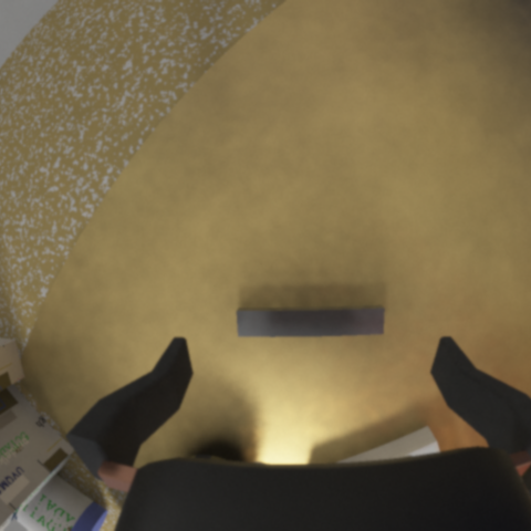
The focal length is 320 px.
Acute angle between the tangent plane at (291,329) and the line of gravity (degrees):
90
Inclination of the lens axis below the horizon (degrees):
80
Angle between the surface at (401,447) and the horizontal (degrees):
90
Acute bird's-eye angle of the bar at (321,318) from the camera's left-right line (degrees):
2
